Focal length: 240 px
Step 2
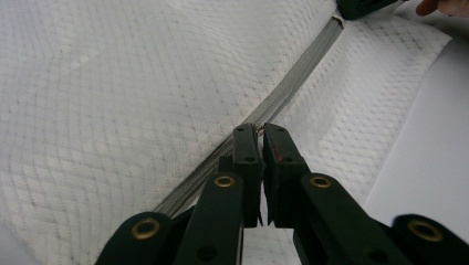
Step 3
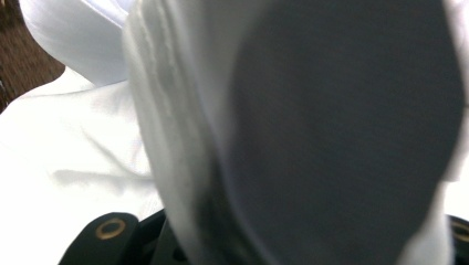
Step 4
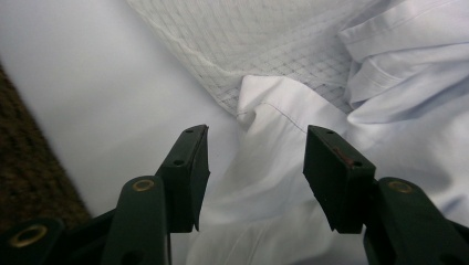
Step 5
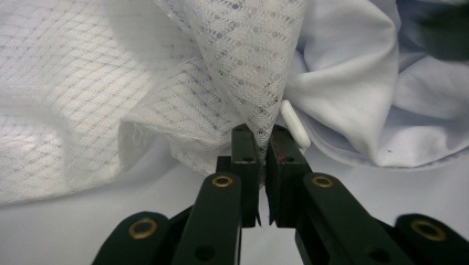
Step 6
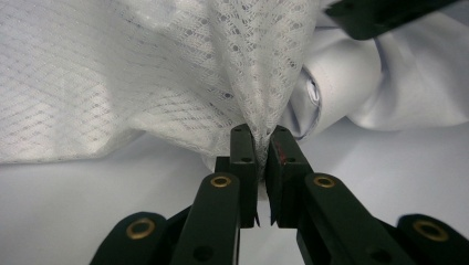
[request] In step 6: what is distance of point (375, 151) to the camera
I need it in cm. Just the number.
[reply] 16.3
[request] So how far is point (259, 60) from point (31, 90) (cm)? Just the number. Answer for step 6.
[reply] 14.1
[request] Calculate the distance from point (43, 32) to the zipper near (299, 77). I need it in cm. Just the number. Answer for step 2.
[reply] 19.3
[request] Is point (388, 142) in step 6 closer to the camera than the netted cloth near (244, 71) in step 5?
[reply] No
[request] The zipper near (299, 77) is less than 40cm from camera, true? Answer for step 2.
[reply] Yes
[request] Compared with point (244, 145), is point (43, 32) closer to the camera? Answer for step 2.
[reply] No
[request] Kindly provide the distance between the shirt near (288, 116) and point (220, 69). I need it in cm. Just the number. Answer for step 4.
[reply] 5.9
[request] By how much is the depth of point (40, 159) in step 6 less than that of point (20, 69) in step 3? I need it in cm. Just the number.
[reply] 10.5
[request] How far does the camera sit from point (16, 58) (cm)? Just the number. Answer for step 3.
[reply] 25.5
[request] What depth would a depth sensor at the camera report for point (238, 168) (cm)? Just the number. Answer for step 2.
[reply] 7.8
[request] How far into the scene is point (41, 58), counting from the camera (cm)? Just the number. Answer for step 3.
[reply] 25.6
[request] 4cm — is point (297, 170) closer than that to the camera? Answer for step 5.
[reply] No
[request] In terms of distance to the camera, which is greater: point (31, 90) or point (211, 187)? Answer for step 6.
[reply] point (31, 90)
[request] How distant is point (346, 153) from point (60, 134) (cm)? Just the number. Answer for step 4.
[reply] 18.7
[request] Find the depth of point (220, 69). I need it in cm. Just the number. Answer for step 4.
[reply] 17.5
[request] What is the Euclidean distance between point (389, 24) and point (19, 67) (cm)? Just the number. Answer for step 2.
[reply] 29.0
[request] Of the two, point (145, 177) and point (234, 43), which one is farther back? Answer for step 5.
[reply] point (145, 177)
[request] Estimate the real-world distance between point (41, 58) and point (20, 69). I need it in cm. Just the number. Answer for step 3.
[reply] 2.5
